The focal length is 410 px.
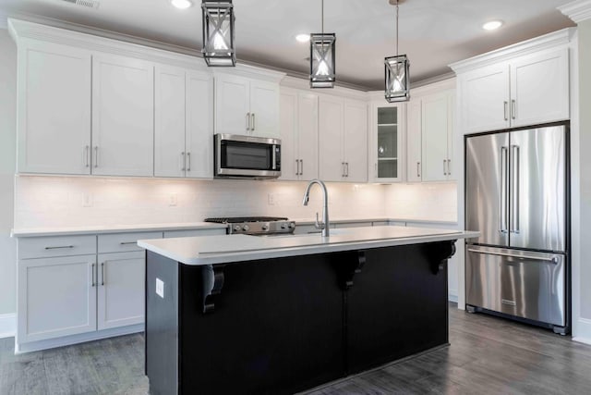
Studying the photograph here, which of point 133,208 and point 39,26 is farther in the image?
point 133,208

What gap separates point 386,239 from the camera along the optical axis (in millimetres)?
2609

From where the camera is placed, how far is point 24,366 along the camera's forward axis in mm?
2896

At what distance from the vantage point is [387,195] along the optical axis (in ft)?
20.0

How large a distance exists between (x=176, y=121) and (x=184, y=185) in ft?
2.45

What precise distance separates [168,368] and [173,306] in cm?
35

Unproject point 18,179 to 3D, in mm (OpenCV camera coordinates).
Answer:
(-2414, -153, 3600)

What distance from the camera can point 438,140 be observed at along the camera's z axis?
5004mm

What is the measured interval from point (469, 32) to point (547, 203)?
1.75 metres

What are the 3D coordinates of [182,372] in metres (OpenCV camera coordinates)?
(-0.56, 0.87, 2.05)

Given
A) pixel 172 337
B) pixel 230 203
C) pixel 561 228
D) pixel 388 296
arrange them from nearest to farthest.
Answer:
pixel 172 337 < pixel 388 296 < pixel 561 228 < pixel 230 203

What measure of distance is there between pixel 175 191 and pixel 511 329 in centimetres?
352

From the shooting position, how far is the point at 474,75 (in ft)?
14.0

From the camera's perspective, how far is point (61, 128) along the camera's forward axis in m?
3.44

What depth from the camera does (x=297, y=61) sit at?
4.83 m

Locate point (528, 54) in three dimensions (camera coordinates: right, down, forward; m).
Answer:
(2.14, -1.31, 3.79)

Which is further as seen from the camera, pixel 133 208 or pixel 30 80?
pixel 133 208

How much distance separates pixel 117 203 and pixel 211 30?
2539 millimetres

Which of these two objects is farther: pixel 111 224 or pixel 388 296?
pixel 111 224

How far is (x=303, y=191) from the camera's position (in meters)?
5.39

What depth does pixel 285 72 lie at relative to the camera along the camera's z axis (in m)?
5.11

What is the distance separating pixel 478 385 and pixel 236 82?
11.3 ft

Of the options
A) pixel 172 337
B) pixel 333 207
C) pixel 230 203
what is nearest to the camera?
pixel 172 337
